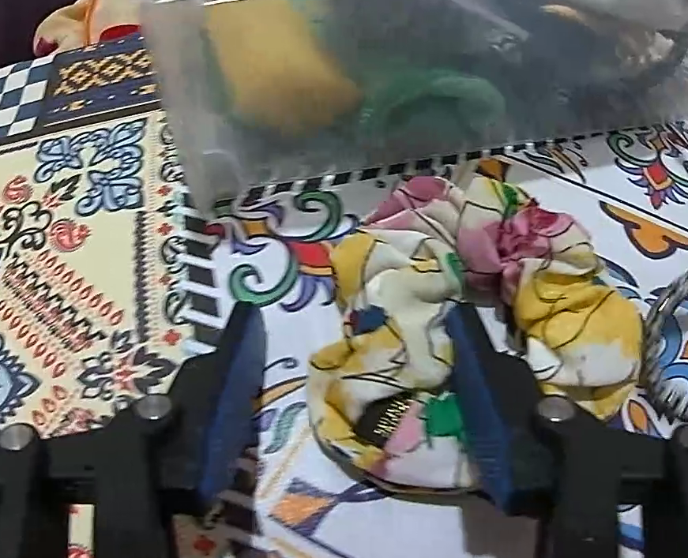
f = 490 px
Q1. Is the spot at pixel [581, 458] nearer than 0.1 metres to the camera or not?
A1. Yes.

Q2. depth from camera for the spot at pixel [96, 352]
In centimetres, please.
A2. The camera is 12.7 centimetres from the spot at pixel [96, 352].

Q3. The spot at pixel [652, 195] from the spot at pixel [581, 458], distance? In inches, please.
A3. Approximately 5.4 inches.

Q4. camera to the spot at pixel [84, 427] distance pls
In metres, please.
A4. It's 0.115 metres away.

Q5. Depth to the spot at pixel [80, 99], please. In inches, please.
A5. Around 7.7 inches.

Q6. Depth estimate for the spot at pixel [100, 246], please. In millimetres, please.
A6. Roughly 148 millimetres.

